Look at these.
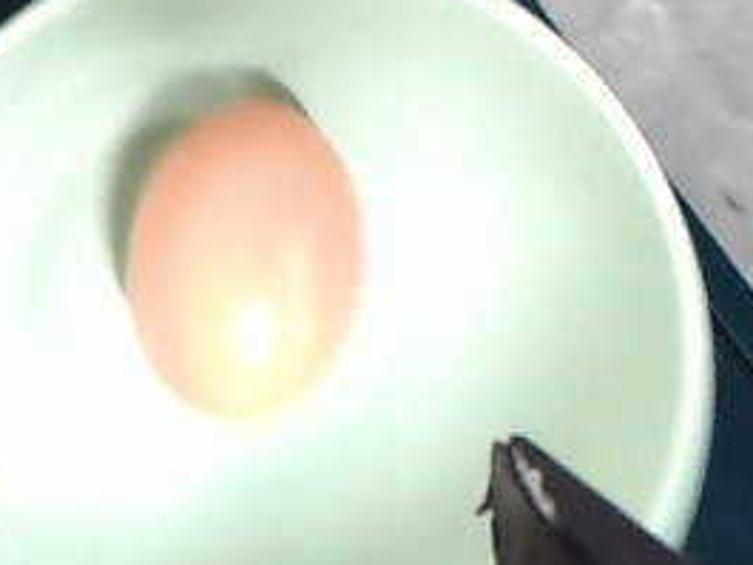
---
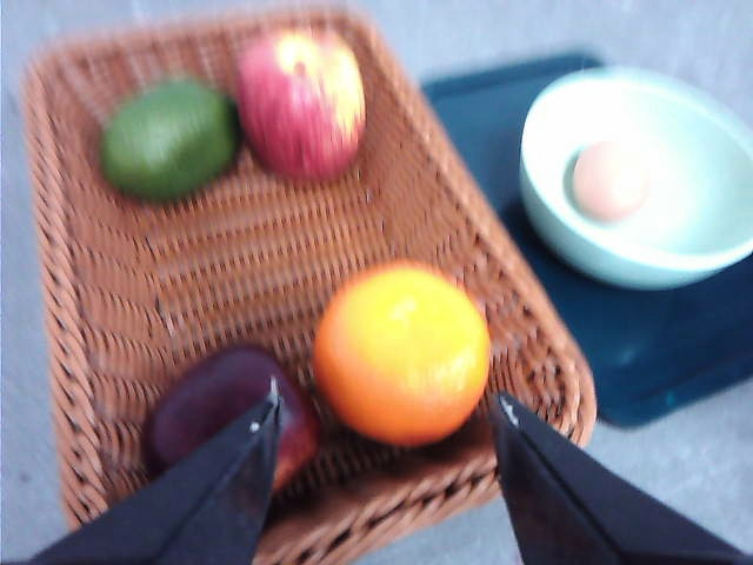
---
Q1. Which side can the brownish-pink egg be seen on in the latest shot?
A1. right

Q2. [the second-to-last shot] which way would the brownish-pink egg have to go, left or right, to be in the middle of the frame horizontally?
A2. right

